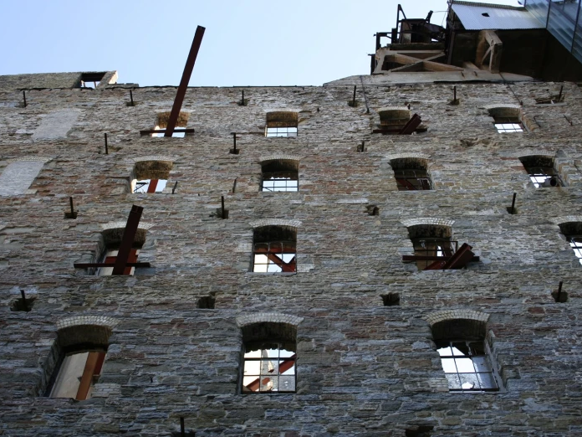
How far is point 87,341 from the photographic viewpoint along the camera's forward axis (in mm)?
13183

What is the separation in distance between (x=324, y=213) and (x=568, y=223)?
16.2ft

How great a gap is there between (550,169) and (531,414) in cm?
922

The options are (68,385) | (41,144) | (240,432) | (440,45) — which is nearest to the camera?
(240,432)

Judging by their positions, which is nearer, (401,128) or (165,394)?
(165,394)

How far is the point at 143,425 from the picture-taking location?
430 inches

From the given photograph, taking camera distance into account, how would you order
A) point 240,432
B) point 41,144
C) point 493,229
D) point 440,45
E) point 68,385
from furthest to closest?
1. point 440,45
2. point 41,144
3. point 493,229
4. point 68,385
5. point 240,432

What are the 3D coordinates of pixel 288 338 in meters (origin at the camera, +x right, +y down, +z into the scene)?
(-0.05, 2.00, 13.06)

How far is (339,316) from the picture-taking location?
13.1 m

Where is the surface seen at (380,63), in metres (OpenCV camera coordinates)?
(3.39, -5.85, 29.56)

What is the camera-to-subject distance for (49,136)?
20.4 m

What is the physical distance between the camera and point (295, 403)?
1124 centimetres

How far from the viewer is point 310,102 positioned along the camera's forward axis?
22416mm

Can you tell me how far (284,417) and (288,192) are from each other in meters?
7.23

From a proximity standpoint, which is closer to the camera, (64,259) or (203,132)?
(64,259)

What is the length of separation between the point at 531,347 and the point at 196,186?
8.46m

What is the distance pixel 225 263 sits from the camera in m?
14.7

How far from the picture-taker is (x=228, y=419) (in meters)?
11.0

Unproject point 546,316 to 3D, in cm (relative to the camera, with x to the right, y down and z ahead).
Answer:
(424, 162, 1296)

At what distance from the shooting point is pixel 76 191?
57.2 ft

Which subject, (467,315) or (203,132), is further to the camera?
(203,132)

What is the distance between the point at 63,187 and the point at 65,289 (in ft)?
13.9

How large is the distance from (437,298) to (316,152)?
22.2 feet
